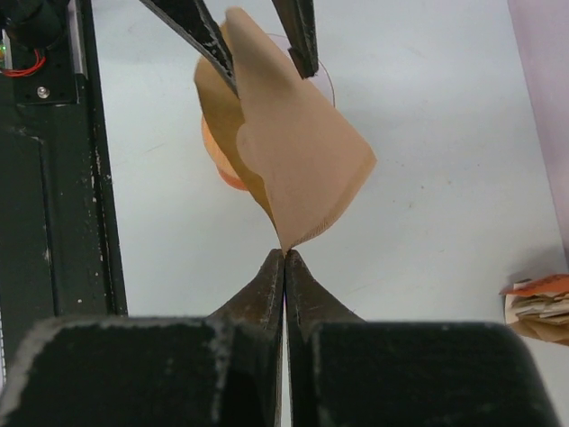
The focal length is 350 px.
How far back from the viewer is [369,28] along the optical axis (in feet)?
1.880

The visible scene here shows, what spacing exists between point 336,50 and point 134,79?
12.08 inches

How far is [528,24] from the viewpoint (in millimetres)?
612

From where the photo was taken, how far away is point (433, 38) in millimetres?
595

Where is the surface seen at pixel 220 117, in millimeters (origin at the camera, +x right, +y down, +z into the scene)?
(-31, -47, 172)

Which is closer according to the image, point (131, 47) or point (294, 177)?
point (294, 177)

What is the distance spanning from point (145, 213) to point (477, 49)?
615 millimetres

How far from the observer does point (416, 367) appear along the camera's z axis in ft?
0.103

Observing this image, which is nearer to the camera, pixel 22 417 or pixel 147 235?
pixel 22 417

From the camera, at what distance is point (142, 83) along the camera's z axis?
1.618 ft

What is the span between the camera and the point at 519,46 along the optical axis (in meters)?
0.629

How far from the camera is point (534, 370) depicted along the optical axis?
32 mm

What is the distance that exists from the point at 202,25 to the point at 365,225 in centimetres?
44.0

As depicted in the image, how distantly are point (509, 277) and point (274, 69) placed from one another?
1.871 feet

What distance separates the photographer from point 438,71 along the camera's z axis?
23.16 inches

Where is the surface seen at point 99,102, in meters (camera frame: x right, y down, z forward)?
(-0.255, -0.153, 0.484)
